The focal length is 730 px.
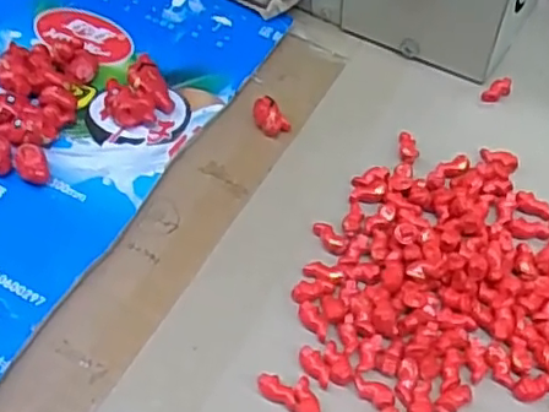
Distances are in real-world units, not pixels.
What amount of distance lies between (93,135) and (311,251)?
12.8cm

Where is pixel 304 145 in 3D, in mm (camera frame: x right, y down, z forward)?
(15, -31, 367)

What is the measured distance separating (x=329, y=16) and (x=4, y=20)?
0.187m

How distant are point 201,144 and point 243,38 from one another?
0.078m

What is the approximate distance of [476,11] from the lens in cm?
38.2

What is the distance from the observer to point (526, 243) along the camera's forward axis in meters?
0.327

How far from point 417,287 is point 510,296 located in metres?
0.039

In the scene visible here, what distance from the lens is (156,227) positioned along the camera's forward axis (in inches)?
13.40

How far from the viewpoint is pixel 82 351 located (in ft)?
1.008

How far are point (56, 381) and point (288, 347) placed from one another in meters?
0.096

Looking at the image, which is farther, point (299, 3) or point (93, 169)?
point (299, 3)

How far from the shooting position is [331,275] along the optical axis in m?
0.317

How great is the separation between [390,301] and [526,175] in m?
0.106

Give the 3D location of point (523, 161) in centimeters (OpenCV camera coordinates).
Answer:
(12.4, -2.2, 36.0)

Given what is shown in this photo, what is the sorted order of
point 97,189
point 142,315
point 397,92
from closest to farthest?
point 142,315 → point 97,189 → point 397,92

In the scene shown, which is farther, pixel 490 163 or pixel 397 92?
pixel 397 92

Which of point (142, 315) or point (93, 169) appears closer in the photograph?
point (142, 315)

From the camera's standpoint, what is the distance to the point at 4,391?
296 mm

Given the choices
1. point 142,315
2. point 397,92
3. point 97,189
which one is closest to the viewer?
point 142,315

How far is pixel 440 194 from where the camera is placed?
33.7 cm

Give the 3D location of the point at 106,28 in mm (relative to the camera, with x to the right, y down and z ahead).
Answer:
(-96, -101, 416)

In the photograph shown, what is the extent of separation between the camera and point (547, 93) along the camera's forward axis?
38.3cm

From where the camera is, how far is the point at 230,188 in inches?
13.90
